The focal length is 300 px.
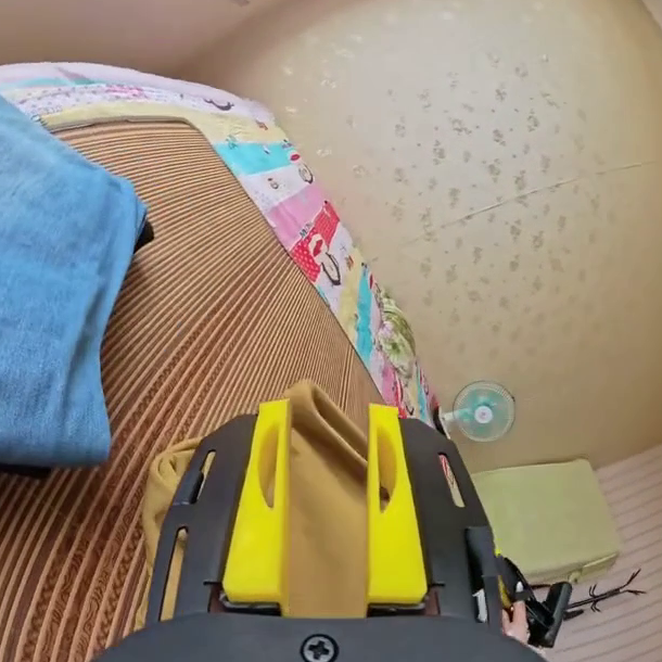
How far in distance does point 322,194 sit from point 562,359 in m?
1.537

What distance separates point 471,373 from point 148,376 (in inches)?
65.64

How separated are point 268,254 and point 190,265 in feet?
0.784

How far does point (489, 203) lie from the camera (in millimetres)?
1205

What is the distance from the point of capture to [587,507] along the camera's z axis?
4.902 feet

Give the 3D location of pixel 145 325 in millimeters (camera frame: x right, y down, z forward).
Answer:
(-194, -15, 294)

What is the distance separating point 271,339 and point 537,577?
7.806 feet

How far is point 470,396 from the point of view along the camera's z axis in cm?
148.7

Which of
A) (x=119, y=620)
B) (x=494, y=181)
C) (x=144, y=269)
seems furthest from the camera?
(x=494, y=181)

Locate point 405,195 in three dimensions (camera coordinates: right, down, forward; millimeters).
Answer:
(306, -584, 1250)

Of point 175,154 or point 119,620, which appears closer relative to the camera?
point 119,620

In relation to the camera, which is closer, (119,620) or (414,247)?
(119,620)

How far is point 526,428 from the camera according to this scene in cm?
175.4

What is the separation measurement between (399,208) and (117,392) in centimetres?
128.9

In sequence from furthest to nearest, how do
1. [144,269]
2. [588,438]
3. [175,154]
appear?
1. [588,438]
2. [175,154]
3. [144,269]

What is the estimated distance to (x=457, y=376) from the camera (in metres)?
1.629

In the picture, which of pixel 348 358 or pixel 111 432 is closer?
pixel 111 432

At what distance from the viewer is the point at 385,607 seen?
4.8 centimetres

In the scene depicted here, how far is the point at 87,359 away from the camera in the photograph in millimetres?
151

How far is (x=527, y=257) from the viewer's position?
127.8cm

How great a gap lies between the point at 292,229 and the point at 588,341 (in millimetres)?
1687

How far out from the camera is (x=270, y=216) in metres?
0.709

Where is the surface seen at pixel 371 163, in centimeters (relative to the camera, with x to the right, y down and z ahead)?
(16.2, -70.6, 120.7)
